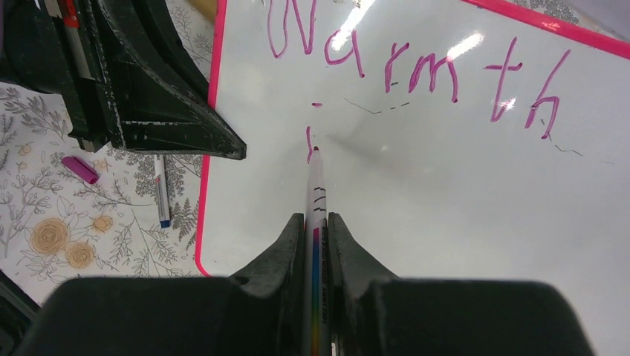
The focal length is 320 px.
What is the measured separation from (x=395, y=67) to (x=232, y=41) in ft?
0.33

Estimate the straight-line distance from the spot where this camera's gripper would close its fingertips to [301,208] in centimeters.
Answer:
10.4

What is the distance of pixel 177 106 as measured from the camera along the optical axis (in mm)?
208

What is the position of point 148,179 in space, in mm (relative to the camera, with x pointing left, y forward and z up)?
(193, 365, 3)

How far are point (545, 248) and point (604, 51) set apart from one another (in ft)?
0.42

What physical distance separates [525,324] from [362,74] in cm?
17.7

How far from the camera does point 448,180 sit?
209mm

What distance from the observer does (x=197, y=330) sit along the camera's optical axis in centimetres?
3.0

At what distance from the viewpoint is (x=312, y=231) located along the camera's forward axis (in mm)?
117

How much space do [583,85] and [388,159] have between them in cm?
10.8

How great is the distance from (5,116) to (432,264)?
491 millimetres

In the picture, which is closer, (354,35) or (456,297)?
(456,297)

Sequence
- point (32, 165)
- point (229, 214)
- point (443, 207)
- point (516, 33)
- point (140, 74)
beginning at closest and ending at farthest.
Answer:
1. point (516, 33)
2. point (140, 74)
3. point (443, 207)
4. point (229, 214)
5. point (32, 165)

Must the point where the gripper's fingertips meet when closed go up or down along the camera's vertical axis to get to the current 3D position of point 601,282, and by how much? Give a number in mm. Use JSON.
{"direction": "down", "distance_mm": 52}

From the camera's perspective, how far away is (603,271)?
216 mm

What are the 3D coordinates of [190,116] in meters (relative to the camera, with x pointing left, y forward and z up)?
(0.085, 0.213, 0.043)

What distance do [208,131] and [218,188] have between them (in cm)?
5.8

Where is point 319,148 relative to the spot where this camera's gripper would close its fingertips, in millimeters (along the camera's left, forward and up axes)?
(-2, 71, 41)

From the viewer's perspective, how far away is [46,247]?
34.4 centimetres

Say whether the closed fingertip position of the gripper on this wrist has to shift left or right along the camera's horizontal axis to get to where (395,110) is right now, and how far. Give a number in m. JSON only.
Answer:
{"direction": "right", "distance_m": 0.048}

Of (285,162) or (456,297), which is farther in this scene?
(285,162)

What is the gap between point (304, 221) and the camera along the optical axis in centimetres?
13.5

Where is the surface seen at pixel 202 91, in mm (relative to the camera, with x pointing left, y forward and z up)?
(80, 220, 62)

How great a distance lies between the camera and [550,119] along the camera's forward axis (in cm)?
17.5

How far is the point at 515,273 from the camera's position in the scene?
9.21 inches

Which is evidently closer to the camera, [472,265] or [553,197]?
[553,197]

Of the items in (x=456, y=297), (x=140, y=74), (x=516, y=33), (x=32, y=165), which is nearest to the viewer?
(x=456, y=297)
